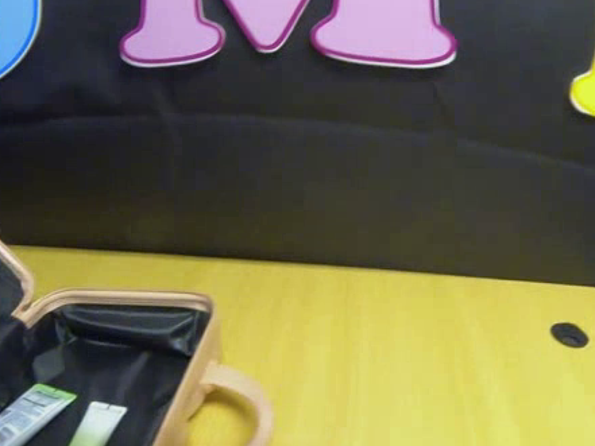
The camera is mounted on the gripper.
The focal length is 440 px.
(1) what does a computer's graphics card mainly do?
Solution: it mainly renders the images and video that get shown on the screen.
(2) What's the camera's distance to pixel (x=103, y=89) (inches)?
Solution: 17.8 in
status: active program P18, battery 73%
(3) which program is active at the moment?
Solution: the active program is P18.
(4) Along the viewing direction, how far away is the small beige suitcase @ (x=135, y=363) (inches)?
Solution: 16.5 in
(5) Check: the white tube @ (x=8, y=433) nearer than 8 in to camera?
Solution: no
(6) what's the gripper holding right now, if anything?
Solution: nothing that can be seen
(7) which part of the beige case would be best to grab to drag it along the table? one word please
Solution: handle
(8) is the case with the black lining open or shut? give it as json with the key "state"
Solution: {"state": "open"}
